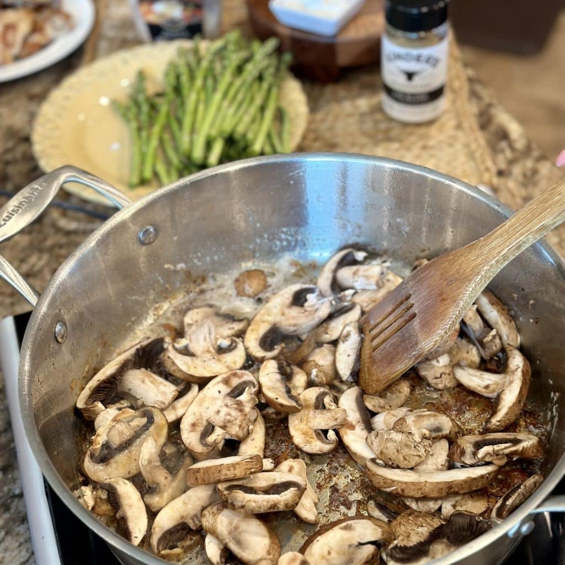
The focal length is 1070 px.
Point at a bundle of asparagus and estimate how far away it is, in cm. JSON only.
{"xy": [207, 110], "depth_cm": 99.2}
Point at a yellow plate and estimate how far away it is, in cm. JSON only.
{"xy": [104, 131], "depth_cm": 100.6}
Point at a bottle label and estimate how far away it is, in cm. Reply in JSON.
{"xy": [414, 80], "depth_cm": 95.2}
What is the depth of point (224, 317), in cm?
82.0
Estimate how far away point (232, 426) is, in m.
0.733
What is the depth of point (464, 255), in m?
0.736
